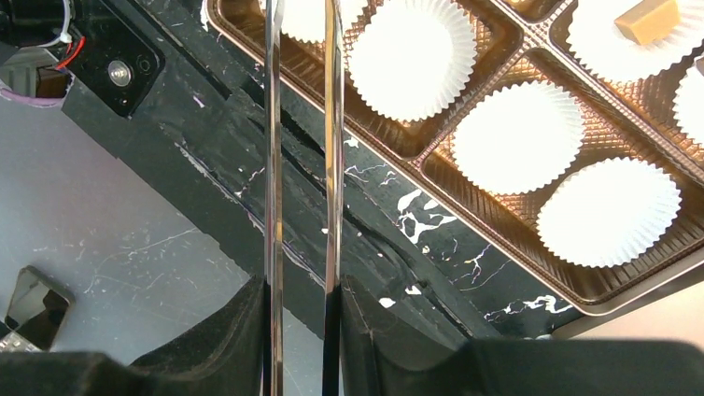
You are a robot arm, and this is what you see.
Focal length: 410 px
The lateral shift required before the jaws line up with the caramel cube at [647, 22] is 18.3 cm right.
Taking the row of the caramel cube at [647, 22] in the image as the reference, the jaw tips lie below it.
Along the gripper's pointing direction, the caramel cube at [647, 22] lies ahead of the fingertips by 13.6 cm.
